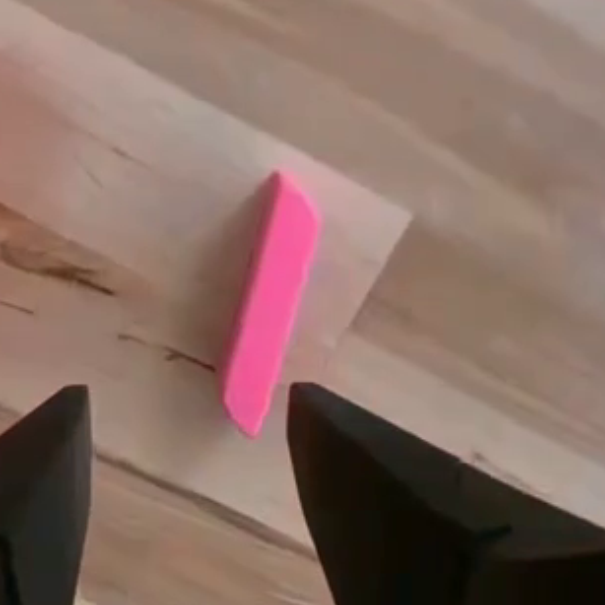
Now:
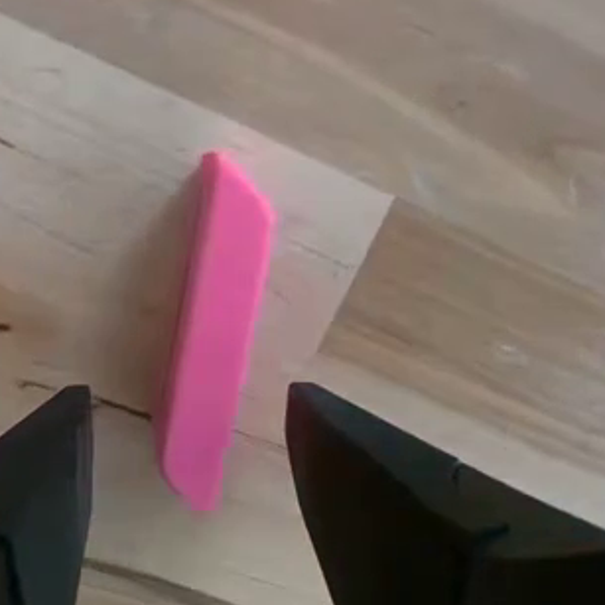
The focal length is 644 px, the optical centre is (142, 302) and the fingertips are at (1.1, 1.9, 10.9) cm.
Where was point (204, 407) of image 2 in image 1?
[256, 365]
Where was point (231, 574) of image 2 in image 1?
[275, 500]
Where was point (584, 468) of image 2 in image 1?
[560, 443]
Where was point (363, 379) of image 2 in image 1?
[384, 354]
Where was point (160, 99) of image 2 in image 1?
[240, 129]
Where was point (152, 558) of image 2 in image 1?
[203, 481]
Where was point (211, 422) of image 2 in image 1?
[261, 377]
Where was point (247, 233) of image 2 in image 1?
[298, 233]
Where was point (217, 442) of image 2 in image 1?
[265, 392]
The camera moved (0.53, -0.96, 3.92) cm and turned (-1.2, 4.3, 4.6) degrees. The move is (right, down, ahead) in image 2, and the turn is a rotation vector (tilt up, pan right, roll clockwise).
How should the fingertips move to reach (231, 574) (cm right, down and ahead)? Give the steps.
Match in image 1: (275, 500)
Lens distortion: small
Corrected for the turn = (275, 500) rotated by (1.2, -4.3, -4.6) degrees = (239, 474)
Shift in y = 474 - 574 = -100 px
Pixels from centre = 474 - 302 = 172 px
Depth = (focal length · move down - pixels from centre · move ahead) / shift = (644 · (-0.96) - 172 · 3.92) / (-100) = (-618.24 - 674.24) / (-100) = -1292.48 / (-100) = 12.9 cm
Right of the camera = (x - centre x) · depth / focal length = (231 - 142) · 12.9 / 644 = 1.8 cm
Down from the camera = (y - centre y) · depth / focal length = (574 - 302) · 12.9 / 644 = 5.4 cm
From the fingertips = (right, down, depth) - fingertips = (1.8, 5.4, 12.9) - (1.1, 1.9, 10.9) = (0.7, 3.5, 2.0) cm
Would the fingertips close on that exact spot? no
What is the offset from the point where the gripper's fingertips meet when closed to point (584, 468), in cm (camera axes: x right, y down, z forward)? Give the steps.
Match in image 1: (560, 443)
Lens distortion: small
Corrected for the turn = (560, 443) rotated by (1.2, -4.3, -4.6) degrees = (502, 393)
Shift in x = 502 - 584 = -82 px
Pixels from centre = 502 - 142 = 360 px
Depth = (focal length · move right - pixels from centre · move ahead) / shift = (644 · 0.53 - 360 · 3.92) / (-82) = (341.32 - 1411.2) / (-82) = -1069.88 / (-82) = 13.0 cm
Right of the camera = (x - centre x) · depth / focal length = (584 - 142) · 13.0 / 644 = 8.9 cm
Down from the camera = (y - centre y) · depth / focal length = (468 - 302) · 13.0 / 644 = 3.4 cm
From the fingertips = (right, down, depth) - fingertips = (8.9, 3.4, 13.0) - (1.1, 1.9, 10.9) = (7.8, 1.5, 2.1) cm
Would the fingertips close on that exact spot? no
